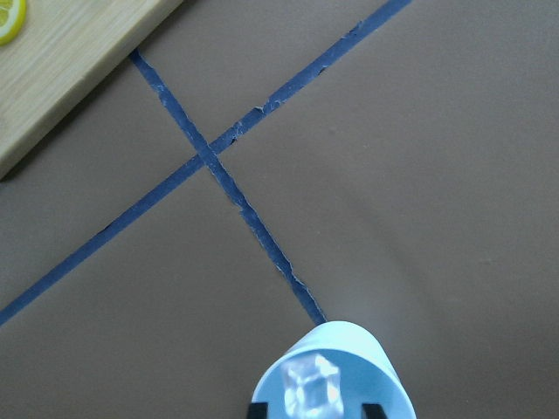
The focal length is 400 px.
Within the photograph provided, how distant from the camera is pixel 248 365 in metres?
0.279

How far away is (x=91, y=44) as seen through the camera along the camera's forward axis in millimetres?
289

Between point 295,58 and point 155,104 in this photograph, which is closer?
point 295,58

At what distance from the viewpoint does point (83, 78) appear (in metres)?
0.292

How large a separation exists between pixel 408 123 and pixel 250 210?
11.9 cm

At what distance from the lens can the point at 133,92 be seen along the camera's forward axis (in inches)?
11.76

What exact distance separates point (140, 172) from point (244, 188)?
3.16 inches

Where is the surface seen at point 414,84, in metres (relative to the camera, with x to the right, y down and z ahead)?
(0.086, -0.079, 0.258)

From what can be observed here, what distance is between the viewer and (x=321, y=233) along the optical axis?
27.0 centimetres

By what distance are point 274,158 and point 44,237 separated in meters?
0.192

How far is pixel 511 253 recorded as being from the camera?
0.808 ft

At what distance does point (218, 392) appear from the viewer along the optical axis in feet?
0.931

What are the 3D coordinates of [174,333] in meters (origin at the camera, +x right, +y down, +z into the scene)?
(-0.077, 0.090, 0.291)

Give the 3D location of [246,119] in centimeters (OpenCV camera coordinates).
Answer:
(-2.4, -6.2, 28.1)

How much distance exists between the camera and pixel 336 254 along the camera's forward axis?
26.8 cm

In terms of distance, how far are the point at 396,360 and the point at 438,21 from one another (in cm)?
21.8

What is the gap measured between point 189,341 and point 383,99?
0.214 meters

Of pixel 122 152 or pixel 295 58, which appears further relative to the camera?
pixel 122 152

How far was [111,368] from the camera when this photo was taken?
0.301 metres

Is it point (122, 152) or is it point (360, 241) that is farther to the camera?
point (122, 152)

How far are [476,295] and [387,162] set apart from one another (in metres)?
0.099
